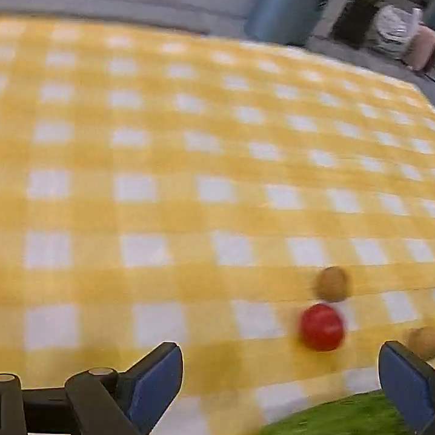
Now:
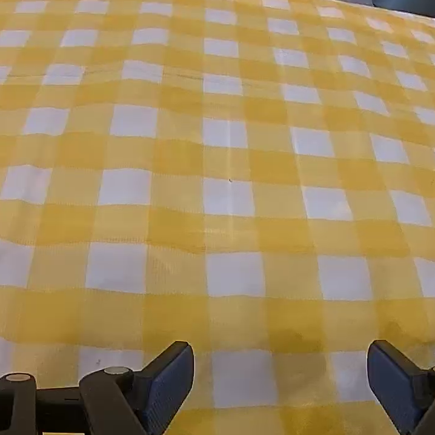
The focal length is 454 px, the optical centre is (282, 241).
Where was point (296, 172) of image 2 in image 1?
[116, 220]
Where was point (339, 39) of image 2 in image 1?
[179, 76]
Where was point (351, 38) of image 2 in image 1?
[191, 74]
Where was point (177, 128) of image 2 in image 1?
[5, 181]
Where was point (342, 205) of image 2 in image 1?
[161, 250]
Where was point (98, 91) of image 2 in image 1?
out of view
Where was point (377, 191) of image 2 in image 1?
[199, 233]
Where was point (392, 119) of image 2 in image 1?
[223, 156]
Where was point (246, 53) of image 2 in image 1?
[82, 96]
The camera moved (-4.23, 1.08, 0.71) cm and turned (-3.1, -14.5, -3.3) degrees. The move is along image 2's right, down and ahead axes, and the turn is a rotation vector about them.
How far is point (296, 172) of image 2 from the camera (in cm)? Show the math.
Same point in image 1: (116, 220)
Lens distortion: too large to triangulate
Depth by eye ≈ 29.3 cm
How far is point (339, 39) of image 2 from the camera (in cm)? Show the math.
Same point in image 1: (179, 76)
Lens distortion: too large to triangulate
Depth by eye ≈ 41.9 cm
